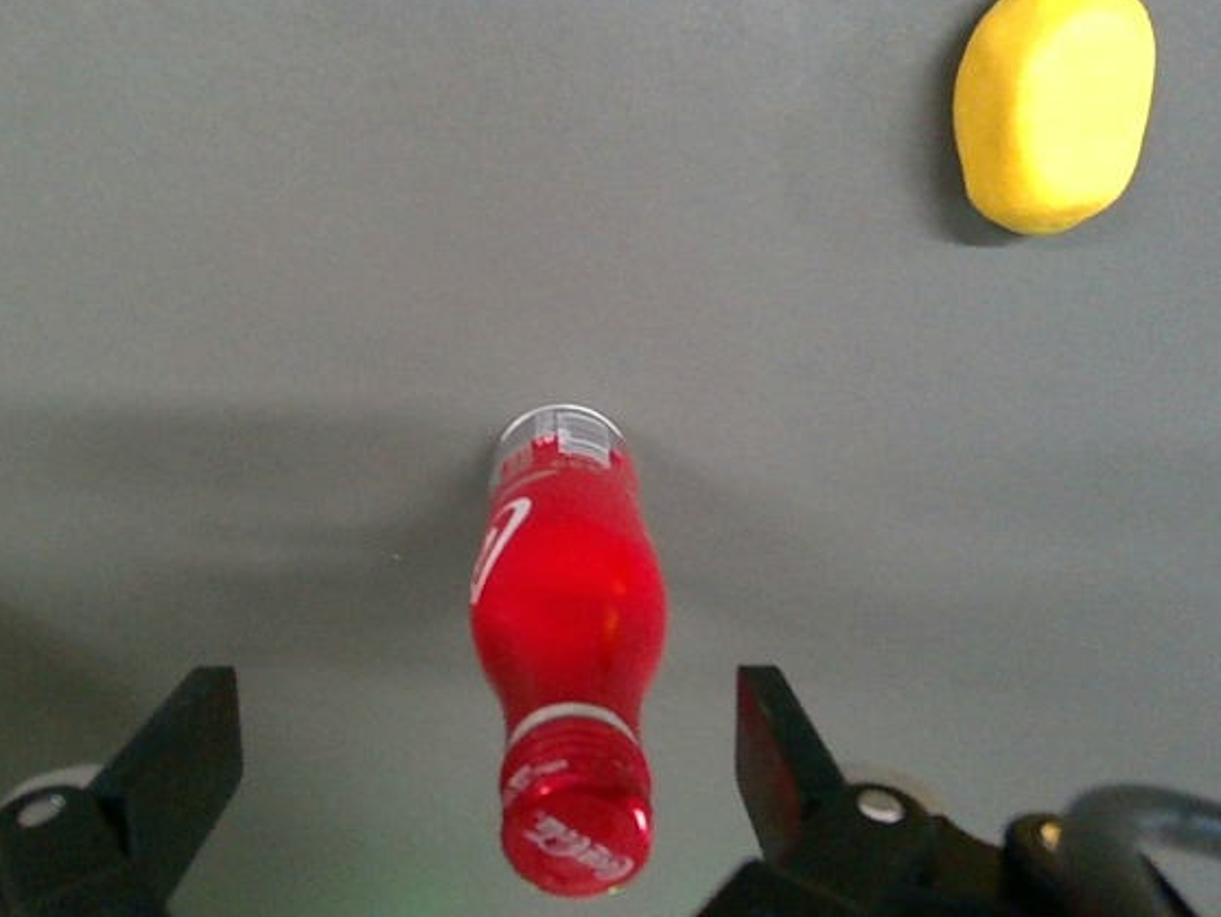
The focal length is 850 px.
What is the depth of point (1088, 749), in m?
0.363
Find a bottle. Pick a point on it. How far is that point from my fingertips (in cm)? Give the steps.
Where the fingertips would meet: pixel (477, 682), depth ≈ 15.5 cm
Bottle: pixel (567, 602), depth ≈ 18.4 cm
Forward = object depth - fingertip depth = 18.4 - 15.5 = 2.9 cm
Right of the fingertips ≈ 1.8 cm
Down from the fingertips ≈ -0.7 cm
Distance = sqrt(forward^2 + right^2 + down^2) = sqrt(2.9^2 + 1.8^2 + (-0.7)^2) = 3.5 cm
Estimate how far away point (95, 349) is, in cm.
31.1
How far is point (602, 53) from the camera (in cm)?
28.7
